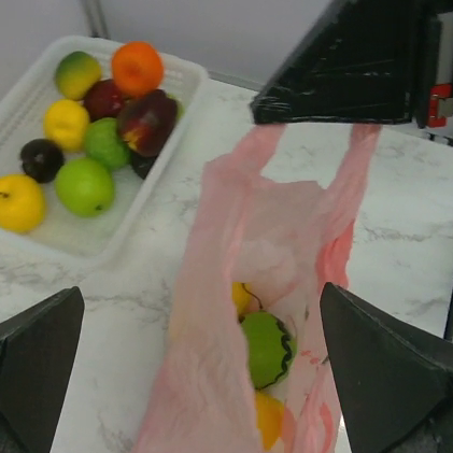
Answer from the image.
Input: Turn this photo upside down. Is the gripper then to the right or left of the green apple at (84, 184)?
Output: Left
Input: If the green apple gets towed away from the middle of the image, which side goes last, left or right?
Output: Right
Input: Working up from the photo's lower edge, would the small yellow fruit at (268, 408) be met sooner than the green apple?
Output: Yes
